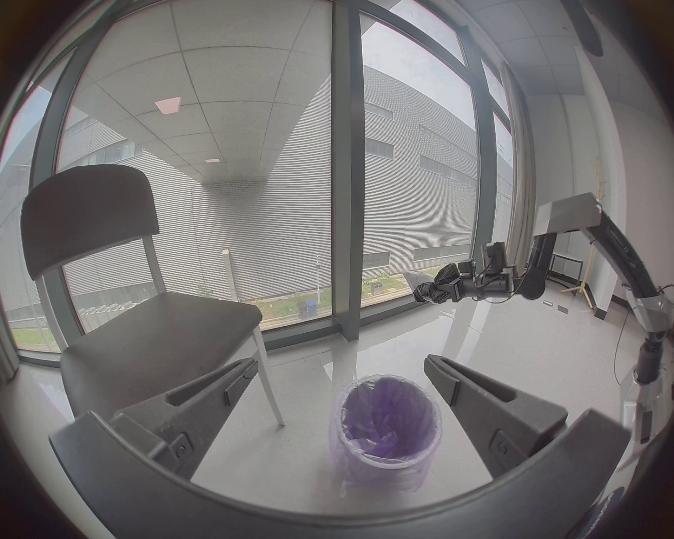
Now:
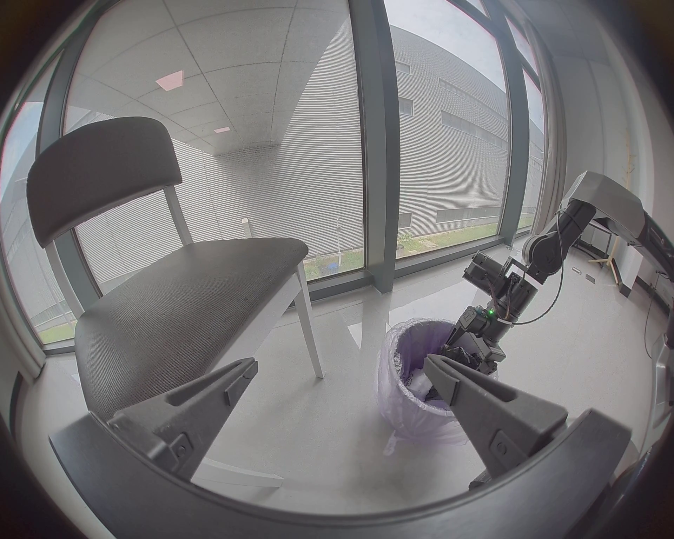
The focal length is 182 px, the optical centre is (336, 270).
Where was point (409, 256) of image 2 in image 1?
[377, 303]
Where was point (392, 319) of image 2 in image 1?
[358, 368]
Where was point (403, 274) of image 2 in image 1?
[370, 321]
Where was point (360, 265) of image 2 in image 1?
[329, 312]
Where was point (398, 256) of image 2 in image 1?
[366, 304]
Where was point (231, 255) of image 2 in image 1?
[195, 320]
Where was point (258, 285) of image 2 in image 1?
[212, 355]
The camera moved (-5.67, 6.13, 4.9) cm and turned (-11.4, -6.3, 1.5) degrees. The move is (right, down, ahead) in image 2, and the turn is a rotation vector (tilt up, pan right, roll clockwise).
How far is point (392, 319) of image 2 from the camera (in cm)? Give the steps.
Match in image 1: (358, 368)
Lens distortion: too large to triangulate
Depth by eye ~ 71.1 cm
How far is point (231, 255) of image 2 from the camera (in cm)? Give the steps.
Match in image 1: (195, 320)
Lens distortion: too large to triangulate
Depth by eye ~ 26.7 cm
